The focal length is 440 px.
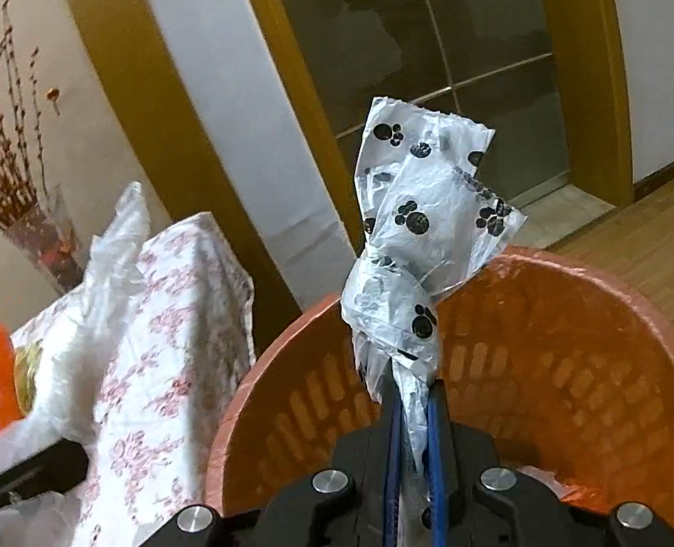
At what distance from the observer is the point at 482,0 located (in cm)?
118.6

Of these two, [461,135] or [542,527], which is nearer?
[542,527]

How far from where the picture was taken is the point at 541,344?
11.71 inches

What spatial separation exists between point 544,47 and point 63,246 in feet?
5.141

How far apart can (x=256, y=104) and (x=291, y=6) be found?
41.3 cm

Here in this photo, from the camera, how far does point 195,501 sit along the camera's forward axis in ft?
0.716

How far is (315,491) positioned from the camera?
75mm

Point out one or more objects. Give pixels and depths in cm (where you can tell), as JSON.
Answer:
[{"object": "clear bag", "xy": [97, 279]}, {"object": "open basket", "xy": [630, 386], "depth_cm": 21.9}]

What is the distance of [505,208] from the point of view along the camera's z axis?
12.3 centimetres

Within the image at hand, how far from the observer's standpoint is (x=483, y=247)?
123 mm

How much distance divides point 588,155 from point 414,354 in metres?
1.653

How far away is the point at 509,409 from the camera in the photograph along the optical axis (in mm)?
363

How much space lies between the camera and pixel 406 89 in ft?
4.234

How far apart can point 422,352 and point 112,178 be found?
0.977m

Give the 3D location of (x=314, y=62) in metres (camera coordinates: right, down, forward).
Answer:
(-0.084, -0.612, 1.179)

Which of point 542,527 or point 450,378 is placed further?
point 450,378

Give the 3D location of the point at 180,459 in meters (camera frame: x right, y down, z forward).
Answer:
(-0.102, 0.112, 0.245)

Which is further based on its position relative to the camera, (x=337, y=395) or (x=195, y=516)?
(x=337, y=395)
